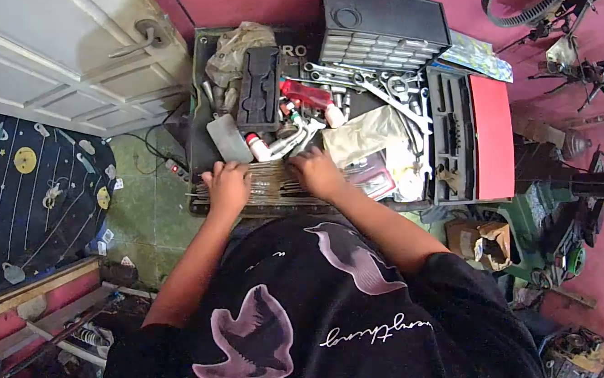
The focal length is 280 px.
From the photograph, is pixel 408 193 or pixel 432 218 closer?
pixel 408 193

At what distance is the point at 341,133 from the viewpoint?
0.68 m

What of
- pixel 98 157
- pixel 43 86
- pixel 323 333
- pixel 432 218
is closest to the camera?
pixel 323 333

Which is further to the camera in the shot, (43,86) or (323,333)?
(43,86)

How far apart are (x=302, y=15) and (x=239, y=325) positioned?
27.96 inches

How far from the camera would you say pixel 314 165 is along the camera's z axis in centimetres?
57.1

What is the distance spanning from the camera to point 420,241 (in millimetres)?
437

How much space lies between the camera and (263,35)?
0.63 meters

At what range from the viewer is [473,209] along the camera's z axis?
1.52 m

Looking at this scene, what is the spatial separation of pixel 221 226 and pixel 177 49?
1.678ft

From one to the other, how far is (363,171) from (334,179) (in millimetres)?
187

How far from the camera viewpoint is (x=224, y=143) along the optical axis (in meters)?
0.64

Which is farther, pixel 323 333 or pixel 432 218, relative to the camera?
pixel 432 218

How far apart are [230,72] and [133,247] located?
1.28 m

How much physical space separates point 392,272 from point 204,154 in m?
0.51

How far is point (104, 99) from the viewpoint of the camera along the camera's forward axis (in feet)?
2.84

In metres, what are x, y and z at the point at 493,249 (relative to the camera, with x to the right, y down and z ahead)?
(1.089, 0.347, 1.280)

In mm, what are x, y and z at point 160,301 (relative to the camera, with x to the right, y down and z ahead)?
(-230, 193, 401)

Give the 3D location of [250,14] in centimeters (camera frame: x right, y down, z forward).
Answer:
(-12.4, -46.0, 62.6)

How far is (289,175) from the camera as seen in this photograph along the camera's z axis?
690 millimetres

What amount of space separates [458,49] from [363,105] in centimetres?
35.7

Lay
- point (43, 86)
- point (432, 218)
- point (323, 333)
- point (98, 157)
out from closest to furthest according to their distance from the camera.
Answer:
point (323, 333)
point (43, 86)
point (98, 157)
point (432, 218)

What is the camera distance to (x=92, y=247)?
4.523ft
